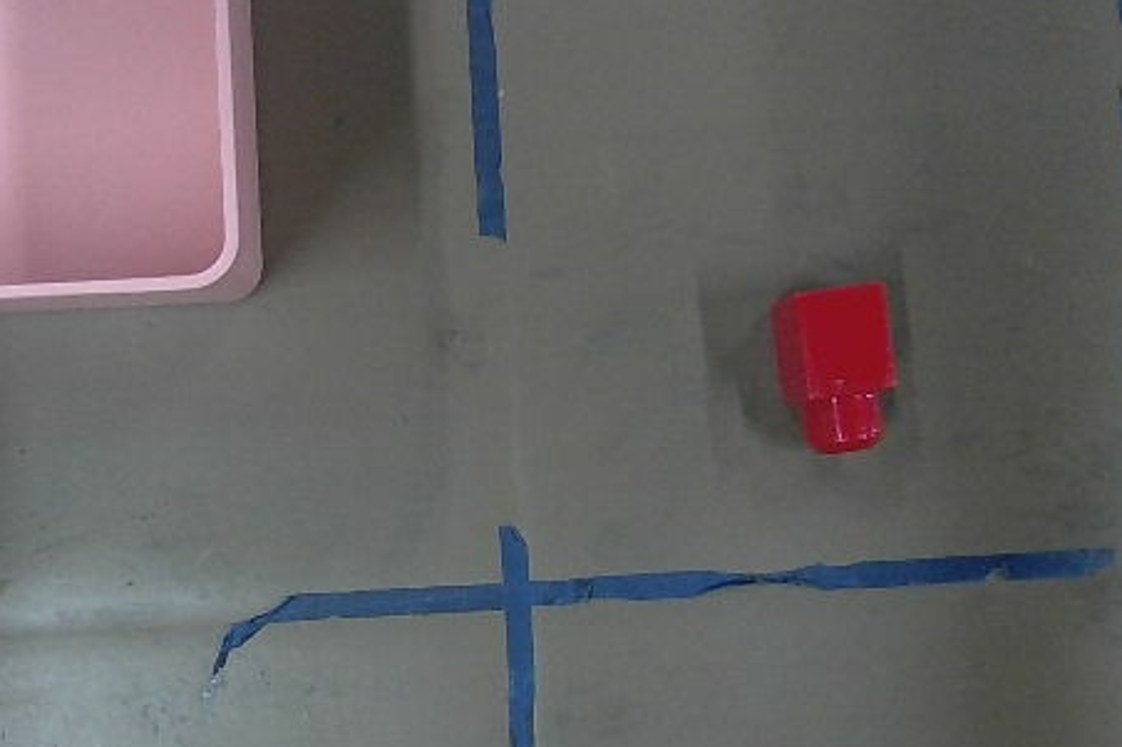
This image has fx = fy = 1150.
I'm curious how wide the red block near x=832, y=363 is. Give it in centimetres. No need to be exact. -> Close to 4 cm.
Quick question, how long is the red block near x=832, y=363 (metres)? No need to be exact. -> 0.06 m end to end.
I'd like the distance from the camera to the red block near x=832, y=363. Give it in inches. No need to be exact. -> Looks like 16 in.
